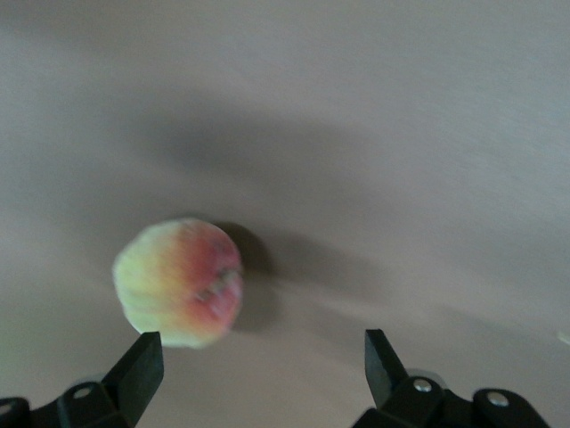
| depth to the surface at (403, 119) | 19.9 cm |
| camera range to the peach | 19.1 cm |
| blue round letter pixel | not in this picture |
